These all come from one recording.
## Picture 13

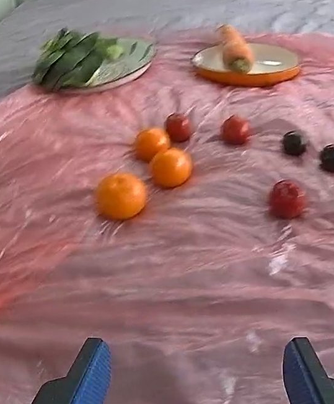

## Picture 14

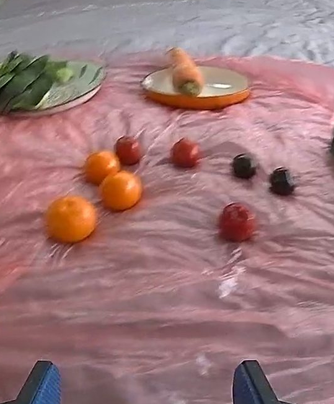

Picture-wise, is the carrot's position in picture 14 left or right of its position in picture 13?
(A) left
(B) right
(A) left
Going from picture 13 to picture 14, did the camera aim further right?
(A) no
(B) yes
(B) yes
